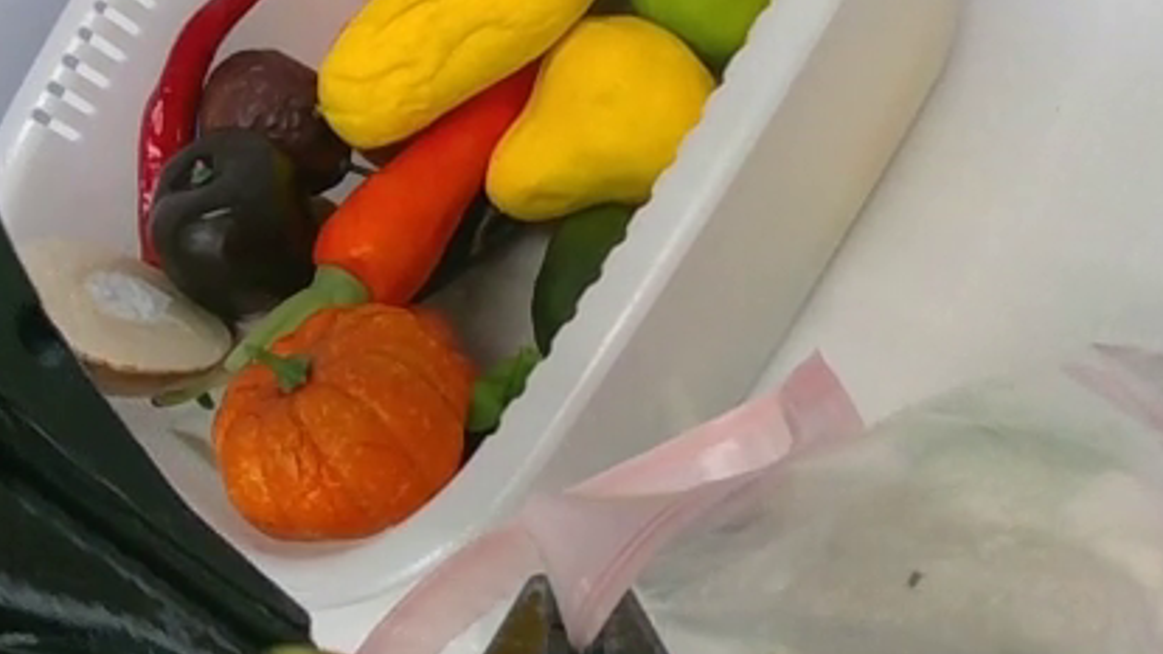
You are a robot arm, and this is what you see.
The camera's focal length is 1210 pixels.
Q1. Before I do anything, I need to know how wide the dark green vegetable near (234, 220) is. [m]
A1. About 0.056m, judging by the image.

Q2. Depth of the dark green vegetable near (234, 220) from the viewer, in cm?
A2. I'd say 41.6cm.

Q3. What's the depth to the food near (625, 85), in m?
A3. The camera is 0.422m from the food near (625, 85).

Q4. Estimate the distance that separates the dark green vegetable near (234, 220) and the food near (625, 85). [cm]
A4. I'd say 14.3cm.

